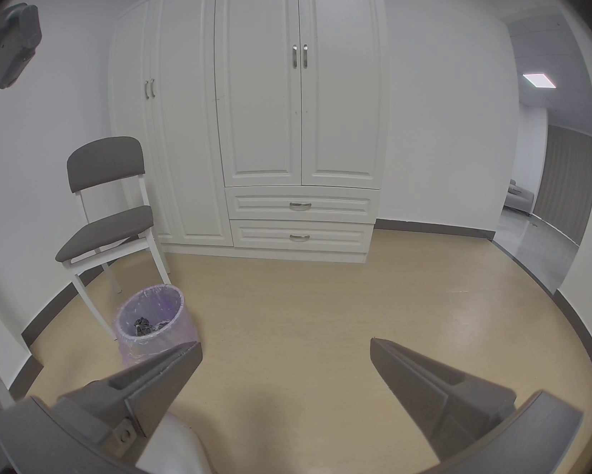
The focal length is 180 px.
1. Estimate depth: the point at (x=219, y=277). I need it in millimetres. A rough figure will do.
About 951 mm
2. What is the distance between the camera and the point at (x=366, y=172)? I need it in millimetres. A rough figure will do.
About 846 mm
3. So how far away from us is the point at (x=411, y=166) in this picture? I need it in millimetres. A rough figure will do.
About 1298 mm
4. Estimate how far from the lens the point at (x=242, y=368) is. I need it in millimetres. A rough figure will do.
About 516 mm
5. does the point at (x=262, y=256) sit further than 560 mm away from the lens
Yes
